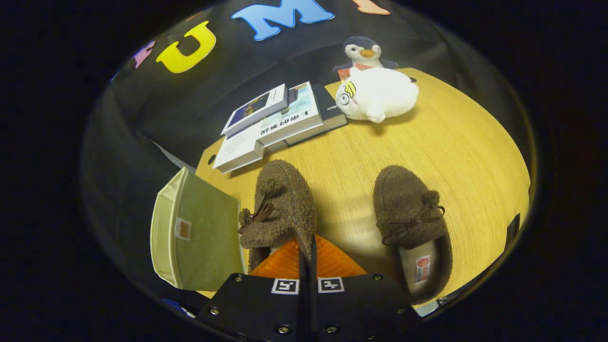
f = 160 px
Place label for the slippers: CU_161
Prompt: Any idea how far the white plush toy near (377, 95) is from the green fabric storage box near (199, 232) in centimeters? Roughly is fine.
Response: 44

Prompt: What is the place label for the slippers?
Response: The place label for the slippers is CU_161.

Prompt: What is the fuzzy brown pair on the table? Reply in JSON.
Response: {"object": "slippers"}

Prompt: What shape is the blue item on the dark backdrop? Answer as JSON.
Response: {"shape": "letter M"}

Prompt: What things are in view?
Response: A pair of brown slippers, a penguin plush, a white plush toy, some books, a pale storage box and colorful letters are in view around a wooden table.

